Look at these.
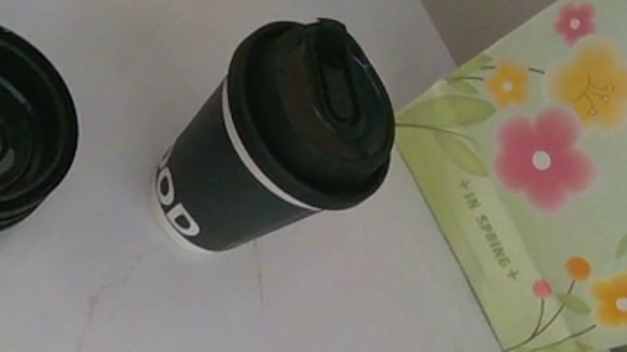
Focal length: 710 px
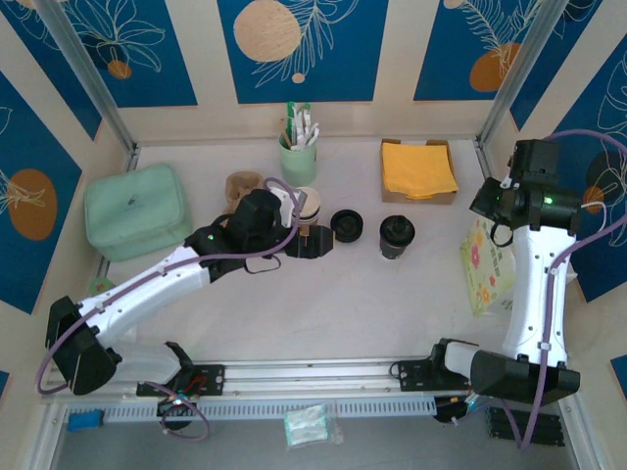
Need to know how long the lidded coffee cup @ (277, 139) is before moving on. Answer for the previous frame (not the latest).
0.116 m
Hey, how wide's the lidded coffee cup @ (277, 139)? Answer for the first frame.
0.078 m
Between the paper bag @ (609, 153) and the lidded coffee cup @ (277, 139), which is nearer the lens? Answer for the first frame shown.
the lidded coffee cup
